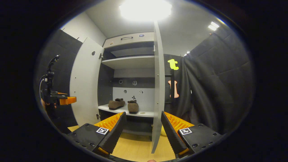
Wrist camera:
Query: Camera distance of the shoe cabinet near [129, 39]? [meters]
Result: Roughly 0.513 m.
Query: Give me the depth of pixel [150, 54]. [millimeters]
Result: Roughly 713 mm.
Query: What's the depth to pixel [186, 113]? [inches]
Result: Roughly 37.3 in.
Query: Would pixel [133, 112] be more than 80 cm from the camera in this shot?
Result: No.
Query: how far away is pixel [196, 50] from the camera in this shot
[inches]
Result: Roughly 35.3 in.
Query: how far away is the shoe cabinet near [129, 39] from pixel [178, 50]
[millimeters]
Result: Roughly 1286 mm.
